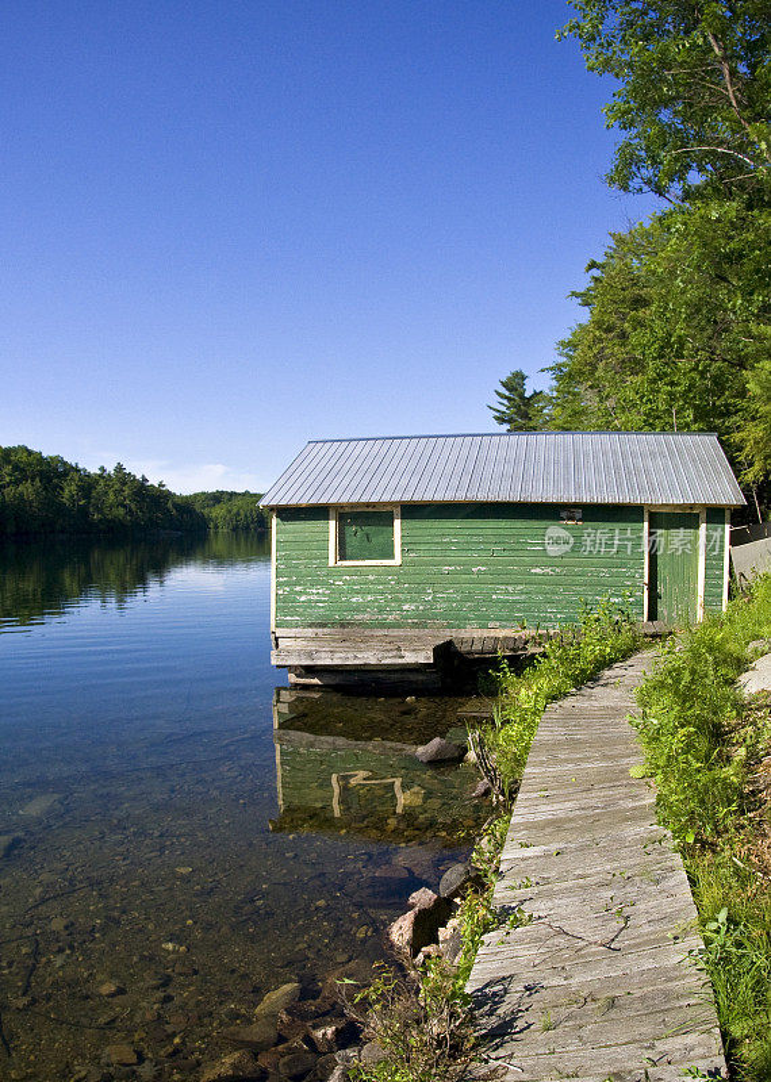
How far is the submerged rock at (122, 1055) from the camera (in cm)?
525.8
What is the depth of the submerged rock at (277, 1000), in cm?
578.5
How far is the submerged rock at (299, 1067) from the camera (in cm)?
507.0
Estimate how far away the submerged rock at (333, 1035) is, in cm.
529.3
